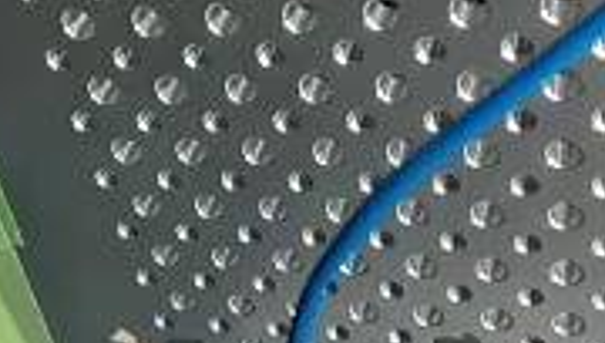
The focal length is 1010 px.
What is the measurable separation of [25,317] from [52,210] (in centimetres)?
5.9

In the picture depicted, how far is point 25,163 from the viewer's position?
0.993 feet

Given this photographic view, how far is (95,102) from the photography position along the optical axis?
0.28m

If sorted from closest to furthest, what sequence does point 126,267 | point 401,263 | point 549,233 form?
point 549,233, point 401,263, point 126,267

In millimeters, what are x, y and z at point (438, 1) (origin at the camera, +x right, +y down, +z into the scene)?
(31, -38, 235)

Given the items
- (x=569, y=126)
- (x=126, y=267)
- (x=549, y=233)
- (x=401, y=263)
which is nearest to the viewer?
(x=569, y=126)

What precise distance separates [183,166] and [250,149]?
0.02 m

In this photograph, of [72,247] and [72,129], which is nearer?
[72,129]

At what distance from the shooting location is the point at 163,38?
26.1cm

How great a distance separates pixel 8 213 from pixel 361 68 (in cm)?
13.3

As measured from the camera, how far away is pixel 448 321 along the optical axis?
11.72 inches

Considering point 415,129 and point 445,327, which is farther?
point 445,327

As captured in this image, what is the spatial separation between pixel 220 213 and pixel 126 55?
0.177 feet

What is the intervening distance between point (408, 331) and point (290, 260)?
0.138 feet

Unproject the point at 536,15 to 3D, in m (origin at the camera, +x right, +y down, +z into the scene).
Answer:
(0.052, -0.035, 0.230)

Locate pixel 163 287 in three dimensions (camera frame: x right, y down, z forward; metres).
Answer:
(-0.045, 0.037, 0.322)

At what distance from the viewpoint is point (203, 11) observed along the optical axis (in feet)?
0.83

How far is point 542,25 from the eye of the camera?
0.758 feet

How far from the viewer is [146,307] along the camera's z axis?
33.1cm

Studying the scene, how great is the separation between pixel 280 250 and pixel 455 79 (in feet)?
0.27

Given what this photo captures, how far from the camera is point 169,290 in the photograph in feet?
1.05

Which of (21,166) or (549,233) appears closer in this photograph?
(549,233)

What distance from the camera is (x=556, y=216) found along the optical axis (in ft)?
0.87
